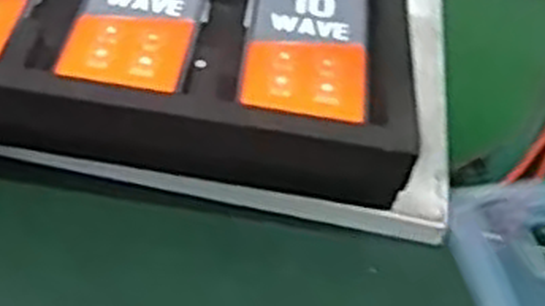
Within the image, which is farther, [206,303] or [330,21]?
[330,21]

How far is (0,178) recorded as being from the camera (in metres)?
0.571

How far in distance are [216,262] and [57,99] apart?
0.135 meters

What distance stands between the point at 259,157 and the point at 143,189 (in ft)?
0.271

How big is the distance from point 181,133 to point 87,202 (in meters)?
0.078

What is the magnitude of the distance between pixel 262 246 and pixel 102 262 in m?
0.099

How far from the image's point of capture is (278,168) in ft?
1.792

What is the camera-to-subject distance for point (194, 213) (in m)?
0.561

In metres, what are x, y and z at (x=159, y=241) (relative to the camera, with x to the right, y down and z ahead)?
(-0.068, 0.053, 0.540)

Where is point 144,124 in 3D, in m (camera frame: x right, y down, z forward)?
(-0.075, -0.017, 0.524)

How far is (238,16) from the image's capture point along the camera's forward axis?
2.059 feet

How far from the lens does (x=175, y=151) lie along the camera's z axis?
0.540m

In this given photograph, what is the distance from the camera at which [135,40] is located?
0.572m

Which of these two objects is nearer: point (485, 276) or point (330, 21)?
point (485, 276)

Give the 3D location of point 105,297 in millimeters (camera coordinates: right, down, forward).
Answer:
(-95, 82, 509)

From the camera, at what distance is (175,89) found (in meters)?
0.540

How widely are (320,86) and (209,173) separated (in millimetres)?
87

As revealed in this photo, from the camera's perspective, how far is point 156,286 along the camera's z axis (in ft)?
1.706

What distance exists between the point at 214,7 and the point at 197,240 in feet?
0.578

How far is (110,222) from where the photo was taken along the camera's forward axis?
0.543 meters
